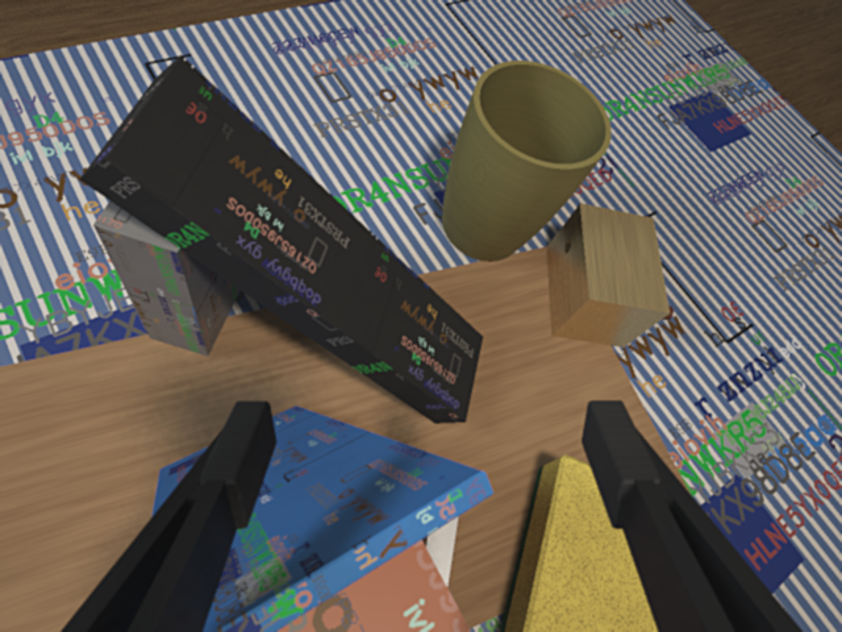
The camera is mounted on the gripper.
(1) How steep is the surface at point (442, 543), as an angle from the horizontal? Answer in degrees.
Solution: 0
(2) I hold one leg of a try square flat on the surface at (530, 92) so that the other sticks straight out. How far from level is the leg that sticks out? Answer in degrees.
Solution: 1
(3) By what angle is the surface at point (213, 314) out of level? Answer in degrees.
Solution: 90
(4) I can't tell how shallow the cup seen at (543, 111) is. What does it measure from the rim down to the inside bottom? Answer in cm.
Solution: 10.1
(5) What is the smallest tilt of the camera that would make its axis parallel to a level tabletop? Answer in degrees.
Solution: 60
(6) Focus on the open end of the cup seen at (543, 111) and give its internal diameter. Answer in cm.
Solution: 7.4
